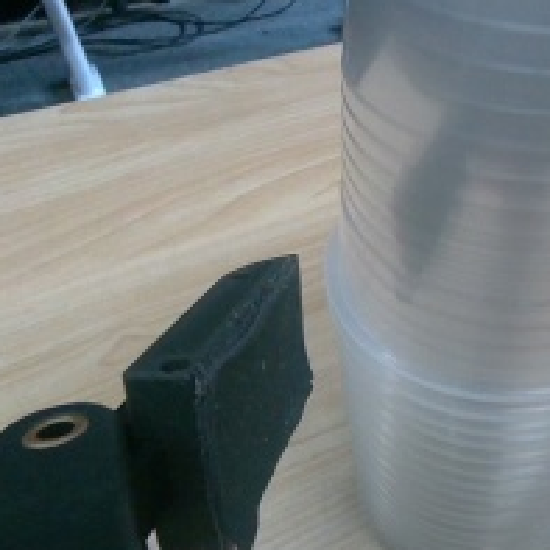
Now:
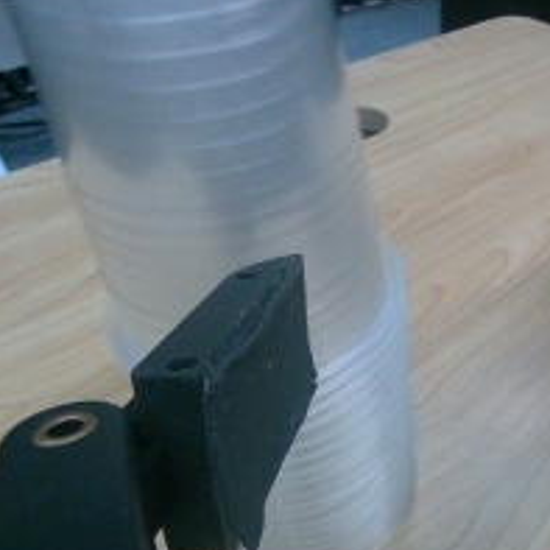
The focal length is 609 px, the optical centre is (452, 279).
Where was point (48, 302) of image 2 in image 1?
[181, 230]
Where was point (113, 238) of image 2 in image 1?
[395, 182]
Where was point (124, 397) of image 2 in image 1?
hidden
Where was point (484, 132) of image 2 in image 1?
out of view
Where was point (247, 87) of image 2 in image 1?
out of view
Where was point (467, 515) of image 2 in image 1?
out of view
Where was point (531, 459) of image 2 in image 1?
out of view
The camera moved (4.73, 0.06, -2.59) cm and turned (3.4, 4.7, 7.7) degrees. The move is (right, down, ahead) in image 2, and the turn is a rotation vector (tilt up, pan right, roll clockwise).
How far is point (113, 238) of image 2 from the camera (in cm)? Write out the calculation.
In image 1: (395, 182)
Lens distortion: small
Without the rotation = (395, 182) rotated by (-3.4, -4.7, -7.7) degrees = (335, 230)
Parallax in x = 335 - 113 = 222 px
Pixels from centre = 335 - 452 = -117 px
Depth = (focal length * move right - pixels from centre * move ahead) / parallax = (609 * 4.73 - (-117) * (-2.59)) / 222 = (2880.57 - 303.03) / 222 = 2577.54 / 222 = 11.6 cm
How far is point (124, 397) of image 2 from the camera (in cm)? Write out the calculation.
In image 1: hidden, so can't triangulate
Depth ≈ 23.8 cm
